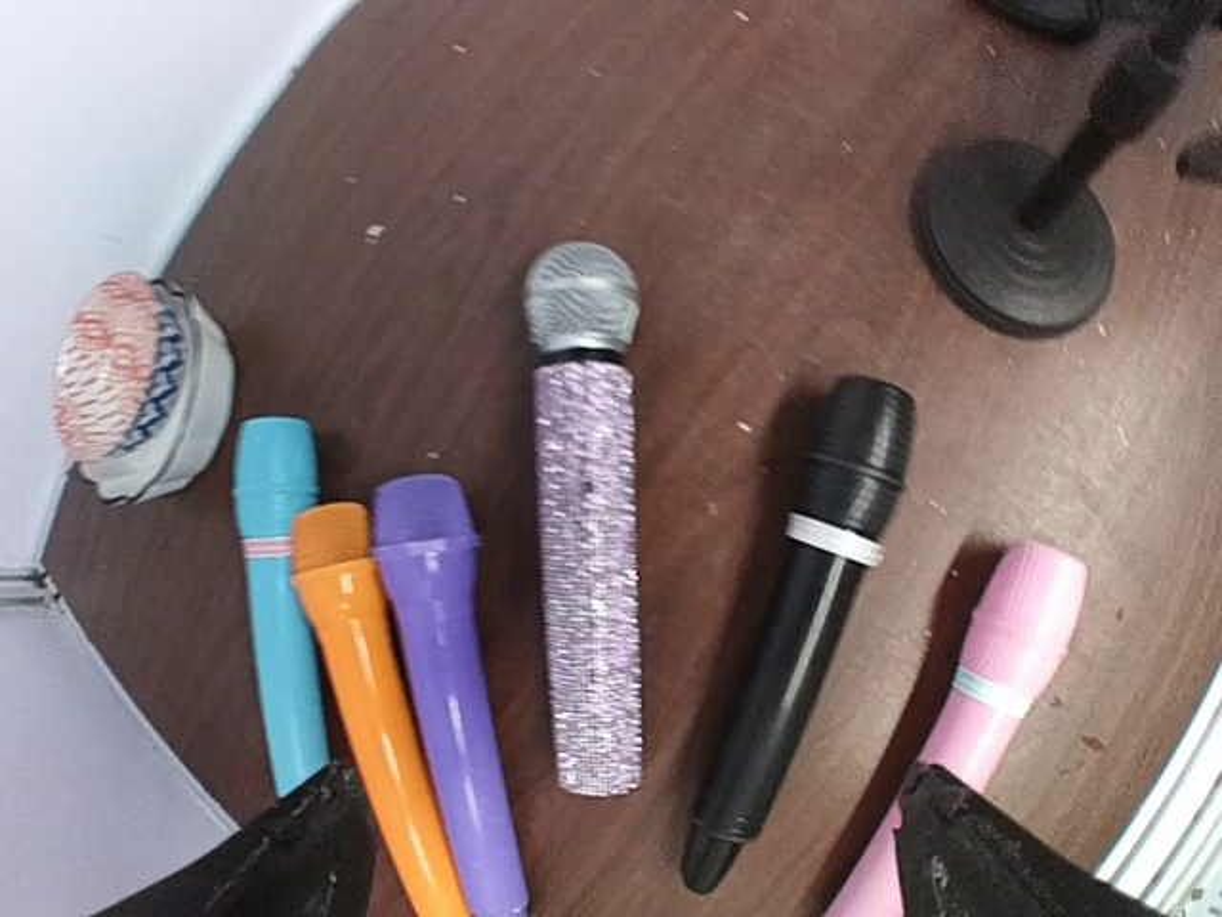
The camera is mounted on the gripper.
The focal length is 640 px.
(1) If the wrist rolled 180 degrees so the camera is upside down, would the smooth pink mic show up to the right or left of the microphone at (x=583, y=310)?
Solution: left
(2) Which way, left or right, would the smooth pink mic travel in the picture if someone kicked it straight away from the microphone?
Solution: right
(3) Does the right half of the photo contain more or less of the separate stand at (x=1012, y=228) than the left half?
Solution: more
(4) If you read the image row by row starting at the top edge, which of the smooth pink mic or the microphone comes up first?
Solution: the microphone
